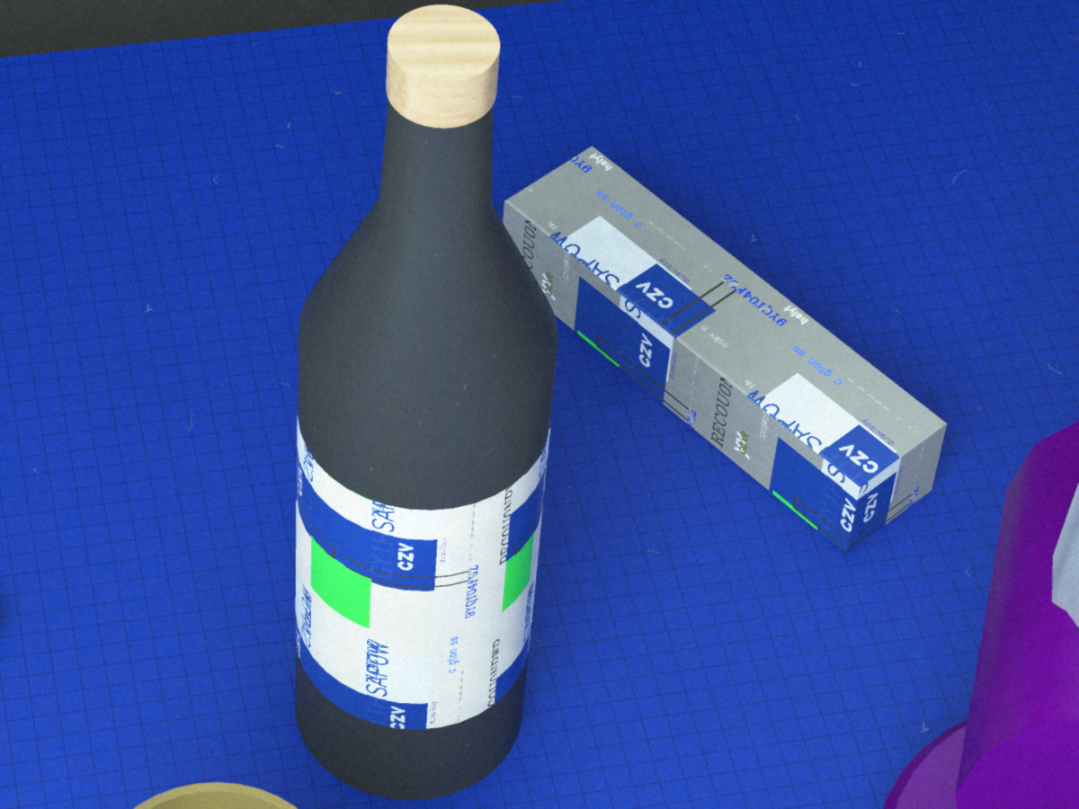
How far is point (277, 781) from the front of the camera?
43.61 inches

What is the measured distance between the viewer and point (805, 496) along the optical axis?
118.5 centimetres

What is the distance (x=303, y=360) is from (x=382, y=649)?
0.111 metres

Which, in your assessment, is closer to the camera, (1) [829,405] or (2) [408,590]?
(2) [408,590]

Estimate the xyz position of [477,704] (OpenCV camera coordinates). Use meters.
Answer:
(-0.020, 0.095, 1.076)

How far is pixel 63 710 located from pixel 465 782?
13.6 centimetres

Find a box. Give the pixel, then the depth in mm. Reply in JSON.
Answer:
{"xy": [725, 350], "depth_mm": 1193}

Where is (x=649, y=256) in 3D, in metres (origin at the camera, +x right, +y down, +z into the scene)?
(0.040, -0.053, 1.220)

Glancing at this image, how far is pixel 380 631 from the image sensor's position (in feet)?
3.410

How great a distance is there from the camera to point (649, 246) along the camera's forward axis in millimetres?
1224

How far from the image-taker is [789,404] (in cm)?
117.8

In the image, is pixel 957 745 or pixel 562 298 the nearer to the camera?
pixel 957 745

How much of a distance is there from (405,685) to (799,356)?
217mm

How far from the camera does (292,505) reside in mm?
1184

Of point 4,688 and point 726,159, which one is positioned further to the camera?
point 726,159

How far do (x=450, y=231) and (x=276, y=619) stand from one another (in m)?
0.254

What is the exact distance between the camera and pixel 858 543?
46.68 inches

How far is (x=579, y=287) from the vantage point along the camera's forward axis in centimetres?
122.7
